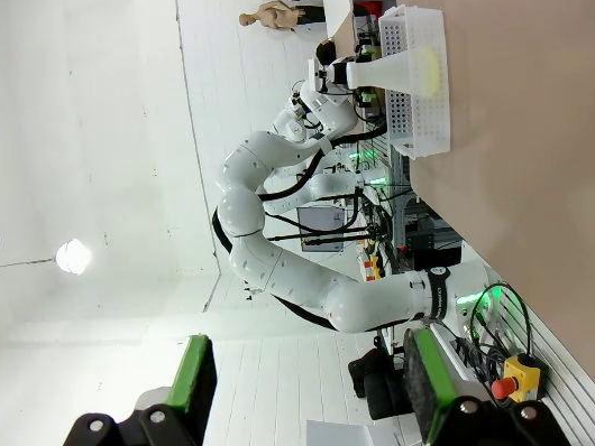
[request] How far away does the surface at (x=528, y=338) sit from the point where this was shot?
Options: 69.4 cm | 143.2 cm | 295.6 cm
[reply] 69.4 cm
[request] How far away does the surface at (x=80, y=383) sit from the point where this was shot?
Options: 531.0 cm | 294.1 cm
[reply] 294.1 cm
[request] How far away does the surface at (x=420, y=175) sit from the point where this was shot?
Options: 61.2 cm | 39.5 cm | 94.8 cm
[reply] 94.8 cm
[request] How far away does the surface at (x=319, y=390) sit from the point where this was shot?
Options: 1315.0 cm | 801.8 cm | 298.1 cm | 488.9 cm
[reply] 298.1 cm
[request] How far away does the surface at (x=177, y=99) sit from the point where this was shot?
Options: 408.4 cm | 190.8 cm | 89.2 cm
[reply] 408.4 cm
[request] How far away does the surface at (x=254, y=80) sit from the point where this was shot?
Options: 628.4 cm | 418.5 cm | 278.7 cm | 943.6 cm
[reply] 418.5 cm
